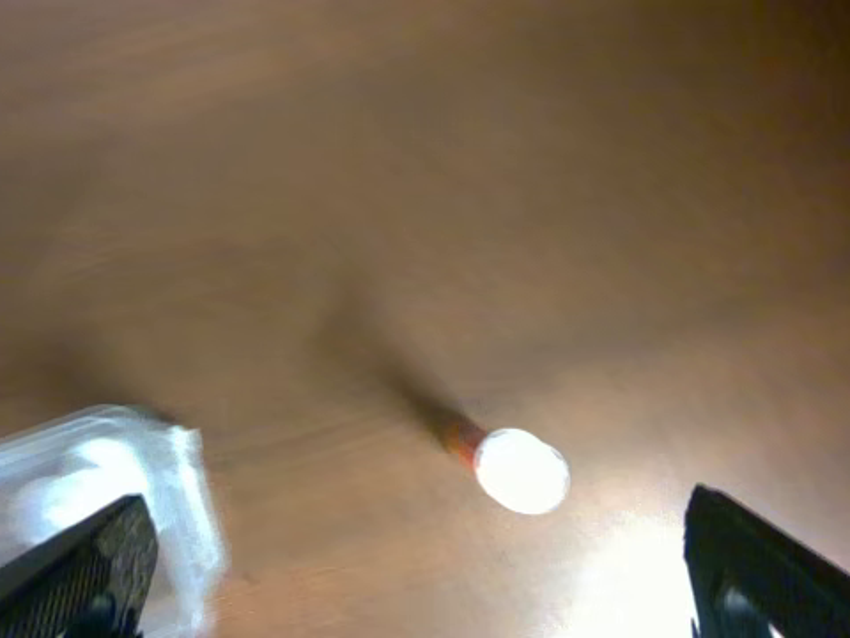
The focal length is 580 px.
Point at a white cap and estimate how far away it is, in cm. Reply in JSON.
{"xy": [517, 463], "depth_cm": 26.5}
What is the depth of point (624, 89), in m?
0.443
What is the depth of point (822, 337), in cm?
42.7
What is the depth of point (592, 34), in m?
0.447
